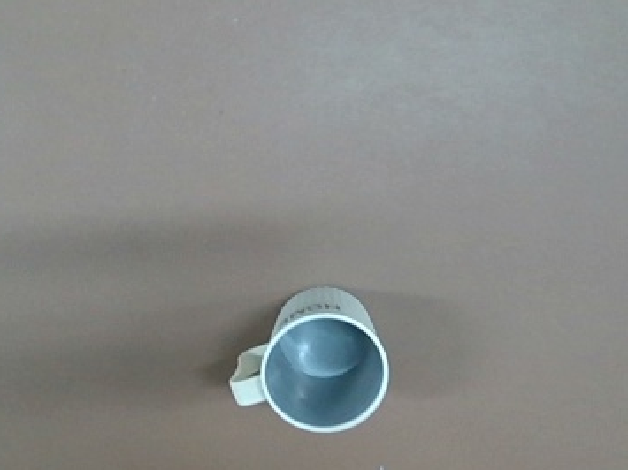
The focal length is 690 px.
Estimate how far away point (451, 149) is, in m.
0.504
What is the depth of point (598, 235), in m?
0.519
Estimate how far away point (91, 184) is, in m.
0.510
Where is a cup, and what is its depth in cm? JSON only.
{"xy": [322, 370], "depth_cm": 54.2}
